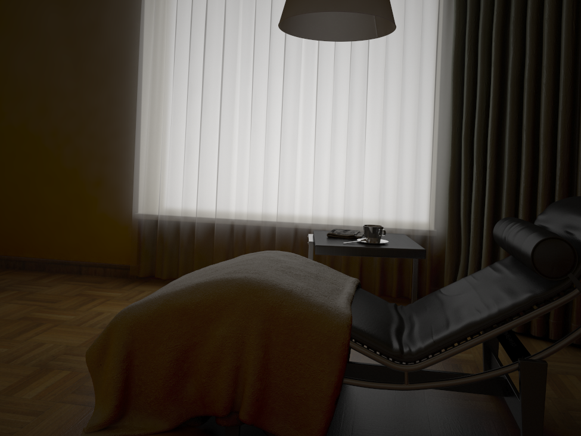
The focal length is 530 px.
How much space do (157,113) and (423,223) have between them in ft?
6.44

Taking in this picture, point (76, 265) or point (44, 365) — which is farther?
point (76, 265)

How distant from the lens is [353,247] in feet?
7.85

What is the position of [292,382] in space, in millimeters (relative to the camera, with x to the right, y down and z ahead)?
(6, 509, 1690)

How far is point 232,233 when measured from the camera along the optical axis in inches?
144

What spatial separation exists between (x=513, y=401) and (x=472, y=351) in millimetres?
876

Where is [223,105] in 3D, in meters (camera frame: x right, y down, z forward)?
(-0.45, -0.76, 3.52)

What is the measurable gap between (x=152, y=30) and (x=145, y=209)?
1.25m

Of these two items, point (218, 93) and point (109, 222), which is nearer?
point (218, 93)

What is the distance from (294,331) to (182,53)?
2.53 meters

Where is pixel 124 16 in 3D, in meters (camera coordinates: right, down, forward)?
(-1.20, -1.45, 3.70)

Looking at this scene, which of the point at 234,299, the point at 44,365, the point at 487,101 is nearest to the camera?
the point at 234,299

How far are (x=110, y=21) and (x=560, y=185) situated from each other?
3.15 meters

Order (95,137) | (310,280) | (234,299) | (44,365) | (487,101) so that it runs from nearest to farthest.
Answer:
1. (234,299)
2. (310,280)
3. (44,365)
4. (487,101)
5. (95,137)

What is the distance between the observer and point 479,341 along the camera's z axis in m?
1.60

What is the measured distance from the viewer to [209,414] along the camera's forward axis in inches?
68.6

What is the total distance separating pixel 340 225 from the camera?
11.5ft

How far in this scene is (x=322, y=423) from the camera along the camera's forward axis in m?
1.64

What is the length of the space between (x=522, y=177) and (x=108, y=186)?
9.12 feet

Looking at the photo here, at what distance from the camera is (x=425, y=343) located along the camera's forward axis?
65.8 inches

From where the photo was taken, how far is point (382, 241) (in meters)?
2.56

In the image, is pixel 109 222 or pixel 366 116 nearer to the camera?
pixel 366 116

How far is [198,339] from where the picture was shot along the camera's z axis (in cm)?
174
